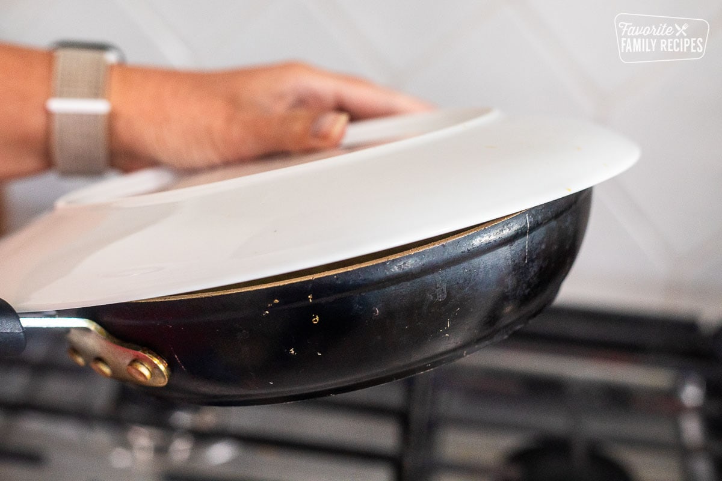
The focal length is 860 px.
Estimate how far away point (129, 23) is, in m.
0.477
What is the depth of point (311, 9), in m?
0.457
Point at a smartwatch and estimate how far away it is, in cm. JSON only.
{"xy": [80, 107], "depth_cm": 41.4}
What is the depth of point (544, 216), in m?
0.275
